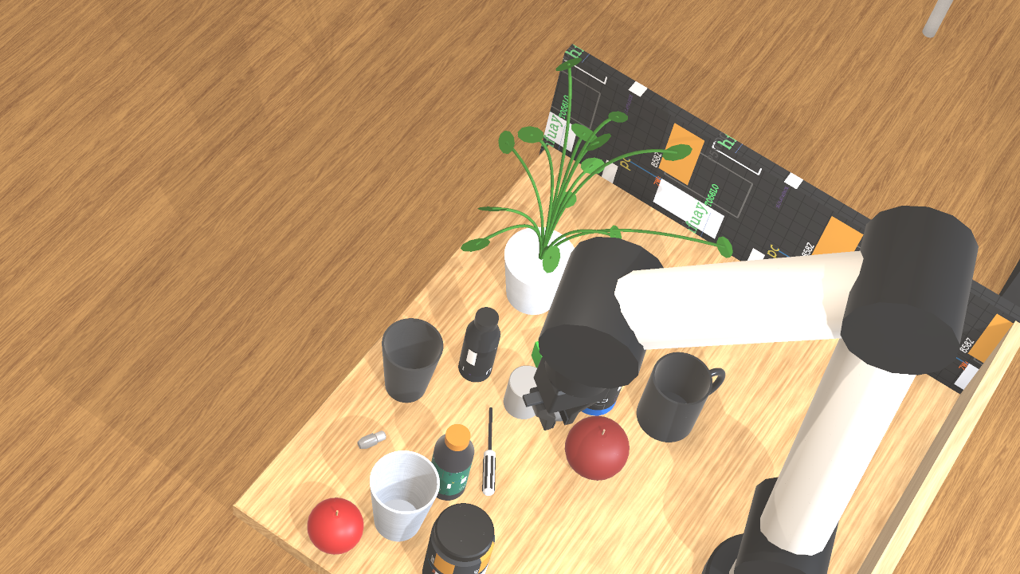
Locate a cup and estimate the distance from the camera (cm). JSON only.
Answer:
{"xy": [410, 353], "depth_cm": 208.7}

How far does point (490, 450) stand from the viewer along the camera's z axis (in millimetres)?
2049

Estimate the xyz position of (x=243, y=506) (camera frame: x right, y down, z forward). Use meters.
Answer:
(-0.327, 0.269, 1.973)

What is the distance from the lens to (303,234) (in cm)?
294.3

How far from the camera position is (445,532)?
184.8cm

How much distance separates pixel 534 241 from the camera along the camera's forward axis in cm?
214.4

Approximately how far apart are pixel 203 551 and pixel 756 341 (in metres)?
1.34

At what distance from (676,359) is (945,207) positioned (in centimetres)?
131.6

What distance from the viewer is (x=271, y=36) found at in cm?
319.3

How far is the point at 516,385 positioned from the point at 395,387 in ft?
0.51

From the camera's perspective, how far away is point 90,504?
259.7 centimetres

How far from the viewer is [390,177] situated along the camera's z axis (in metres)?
3.04

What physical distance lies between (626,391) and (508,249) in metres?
0.25

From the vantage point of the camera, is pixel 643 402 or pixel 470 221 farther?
pixel 470 221

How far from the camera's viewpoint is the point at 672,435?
6.861 ft

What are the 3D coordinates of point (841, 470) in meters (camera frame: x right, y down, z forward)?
(0.339, 0.188, 1.650)

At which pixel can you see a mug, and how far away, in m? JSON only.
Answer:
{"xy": [680, 387], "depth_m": 2.128}

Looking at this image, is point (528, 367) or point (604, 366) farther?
point (528, 367)

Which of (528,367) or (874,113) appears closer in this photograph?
(528,367)
